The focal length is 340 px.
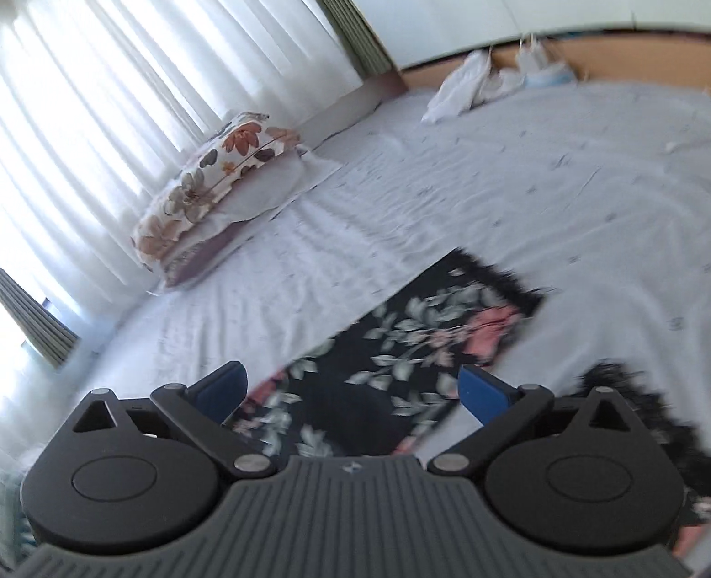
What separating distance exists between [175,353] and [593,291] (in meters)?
0.881

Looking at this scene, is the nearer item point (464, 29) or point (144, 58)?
point (464, 29)

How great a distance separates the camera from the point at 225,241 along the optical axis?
110.8 centimetres

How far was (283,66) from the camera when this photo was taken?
1.313 metres

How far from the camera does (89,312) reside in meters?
1.397

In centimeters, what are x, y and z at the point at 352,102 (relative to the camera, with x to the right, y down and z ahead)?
(-1.1, -90.7, 149.4)

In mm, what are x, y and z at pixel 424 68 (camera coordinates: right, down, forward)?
(284, -896, 1170)

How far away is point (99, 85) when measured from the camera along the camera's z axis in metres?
1.017

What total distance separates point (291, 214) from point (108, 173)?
101.0cm

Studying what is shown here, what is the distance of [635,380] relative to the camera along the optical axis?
0.205 m

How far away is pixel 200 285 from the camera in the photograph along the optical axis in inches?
42.12

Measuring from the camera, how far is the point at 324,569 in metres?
0.034

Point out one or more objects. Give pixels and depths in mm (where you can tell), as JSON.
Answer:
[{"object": "lace-trimmed hem", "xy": [499, 276]}, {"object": "floral pillow", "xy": [206, 173], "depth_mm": 1012}, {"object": "wooden bed board", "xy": [632, 51]}, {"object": "black floral pants", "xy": [403, 357], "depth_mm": 390}]

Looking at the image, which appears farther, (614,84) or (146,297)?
(146,297)

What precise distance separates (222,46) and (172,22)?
0.298 m

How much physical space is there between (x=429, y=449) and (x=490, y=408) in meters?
0.213

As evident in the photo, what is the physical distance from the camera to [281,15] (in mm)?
1199

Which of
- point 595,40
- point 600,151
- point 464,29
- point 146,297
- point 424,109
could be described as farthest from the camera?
point 146,297
